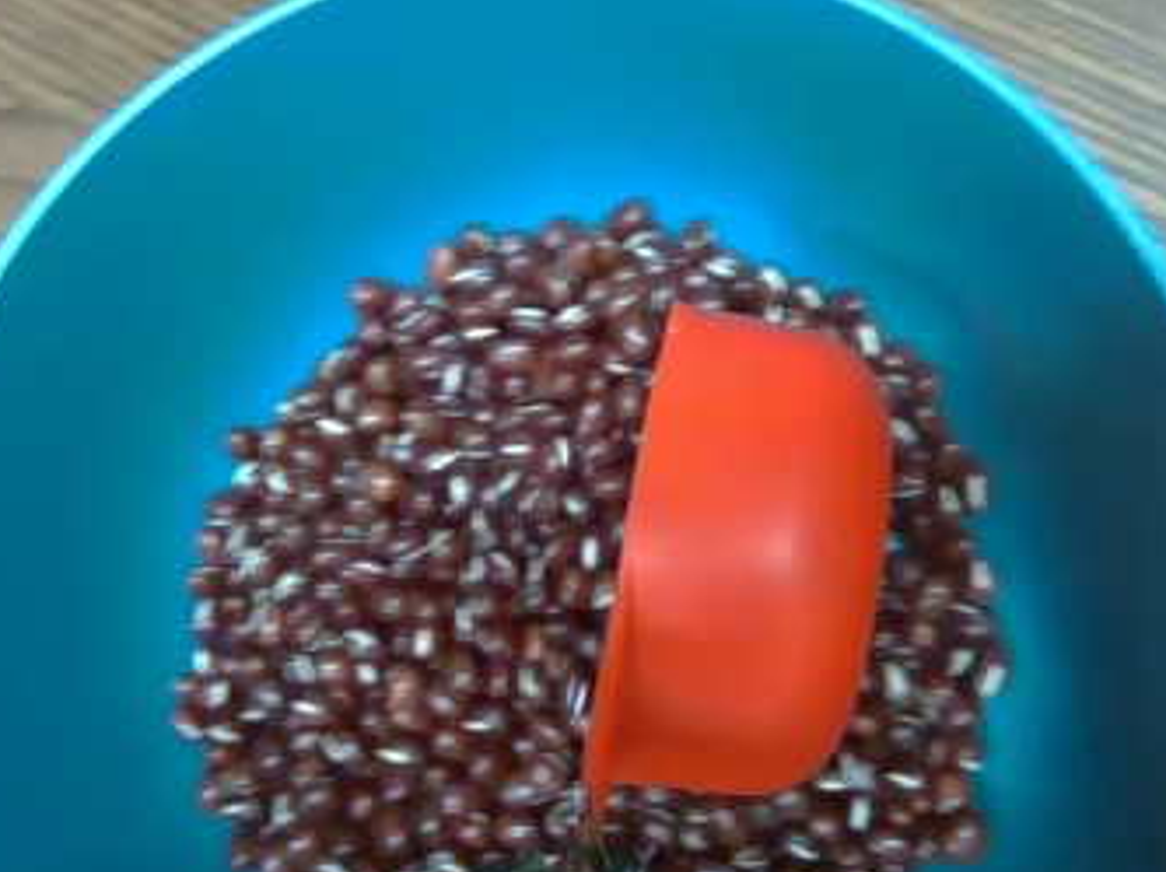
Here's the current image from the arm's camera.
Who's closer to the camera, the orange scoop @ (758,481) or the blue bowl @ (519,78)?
orange scoop
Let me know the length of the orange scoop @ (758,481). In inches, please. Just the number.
2.2
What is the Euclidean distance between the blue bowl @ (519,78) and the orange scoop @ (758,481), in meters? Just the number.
0.074
